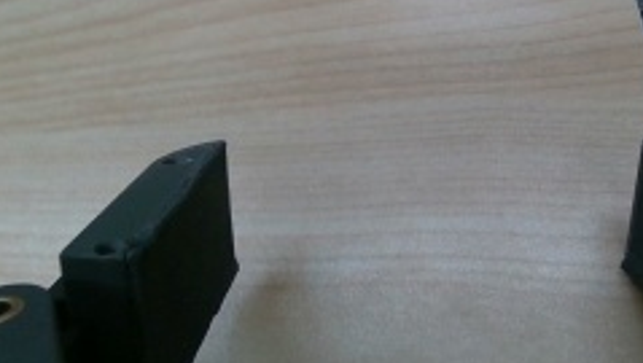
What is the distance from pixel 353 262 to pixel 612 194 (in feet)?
0.172

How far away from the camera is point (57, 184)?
13.7 centimetres

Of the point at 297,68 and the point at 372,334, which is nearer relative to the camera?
the point at 372,334

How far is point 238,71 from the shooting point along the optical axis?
0.142 metres

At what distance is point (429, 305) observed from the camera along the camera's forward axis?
0.108m

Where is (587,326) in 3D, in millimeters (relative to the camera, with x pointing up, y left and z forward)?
(-26, -47, 100)

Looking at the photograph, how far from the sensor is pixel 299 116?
133mm

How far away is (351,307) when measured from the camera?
111mm

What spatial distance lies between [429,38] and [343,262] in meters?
0.057

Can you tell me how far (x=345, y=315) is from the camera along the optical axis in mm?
111

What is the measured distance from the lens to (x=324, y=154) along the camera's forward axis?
127 mm

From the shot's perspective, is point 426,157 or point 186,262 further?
point 426,157

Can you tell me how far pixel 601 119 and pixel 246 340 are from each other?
0.275ft

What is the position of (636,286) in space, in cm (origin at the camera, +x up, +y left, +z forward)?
(-1.9, -5.7, 10.2)

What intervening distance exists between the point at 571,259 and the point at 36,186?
115mm

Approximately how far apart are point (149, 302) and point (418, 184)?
0.064m

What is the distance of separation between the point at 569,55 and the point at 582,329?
0.200 ft

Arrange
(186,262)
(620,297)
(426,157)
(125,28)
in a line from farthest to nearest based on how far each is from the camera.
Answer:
1. (125,28)
2. (426,157)
3. (620,297)
4. (186,262)

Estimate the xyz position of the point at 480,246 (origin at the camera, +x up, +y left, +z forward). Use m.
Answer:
(-0.012, -0.031, 0.111)

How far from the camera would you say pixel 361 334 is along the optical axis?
0.356 ft

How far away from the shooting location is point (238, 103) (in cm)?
13.7

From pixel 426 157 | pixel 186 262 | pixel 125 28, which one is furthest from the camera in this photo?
pixel 125 28

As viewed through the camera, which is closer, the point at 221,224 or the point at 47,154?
the point at 221,224
